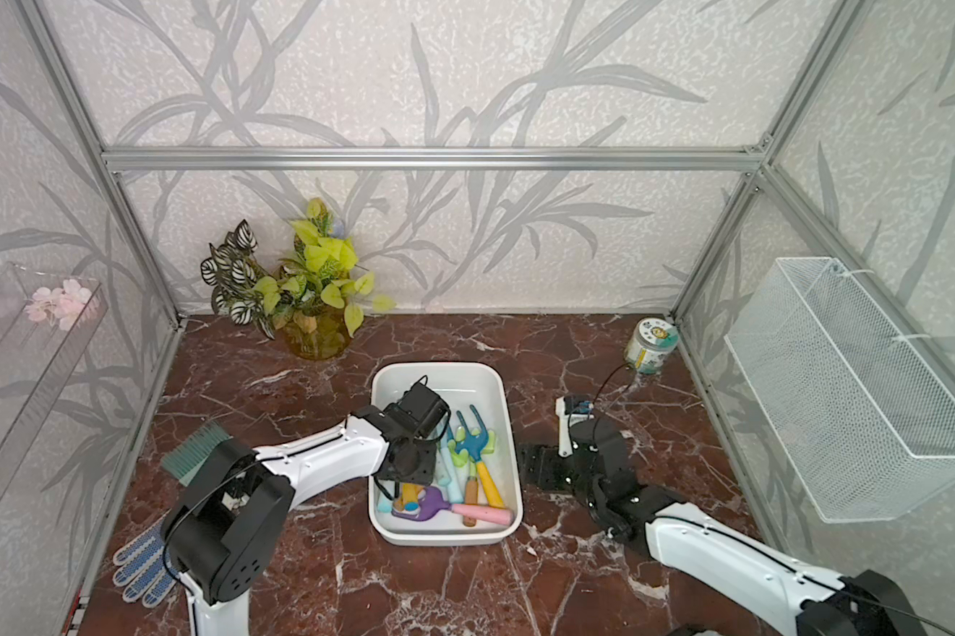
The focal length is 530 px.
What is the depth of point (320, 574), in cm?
86.4
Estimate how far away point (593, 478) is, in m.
0.68
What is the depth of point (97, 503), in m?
0.98
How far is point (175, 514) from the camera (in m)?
0.51
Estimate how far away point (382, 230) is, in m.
1.11
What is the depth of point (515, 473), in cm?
89.2
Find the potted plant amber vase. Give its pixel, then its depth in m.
(311, 303), 1.015 m
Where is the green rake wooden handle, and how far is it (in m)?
(461, 454), 0.971 m
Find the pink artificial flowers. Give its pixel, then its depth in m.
(61, 306), 0.782 m
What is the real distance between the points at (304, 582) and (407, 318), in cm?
61.2
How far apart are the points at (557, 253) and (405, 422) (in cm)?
62.5
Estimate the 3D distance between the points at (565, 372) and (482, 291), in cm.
26.6
